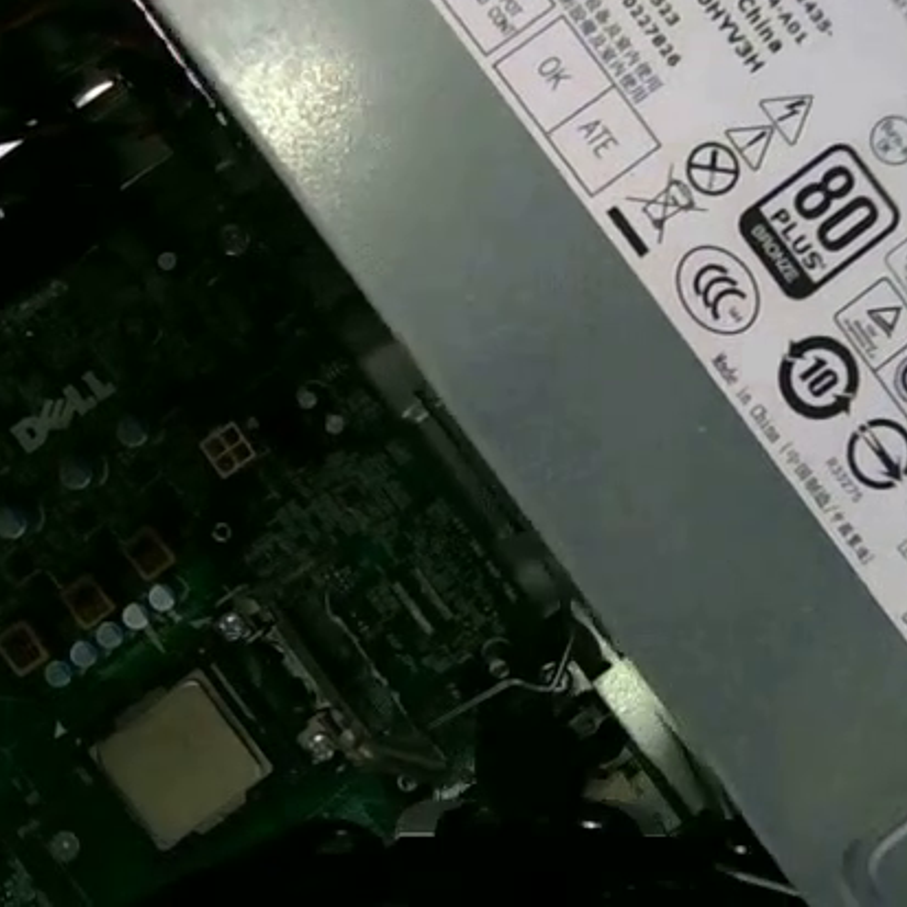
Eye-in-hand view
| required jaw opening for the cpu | 3.3 cm |
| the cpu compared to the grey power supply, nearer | The grey power supply |
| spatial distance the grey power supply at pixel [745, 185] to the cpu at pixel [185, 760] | 18.8 cm |
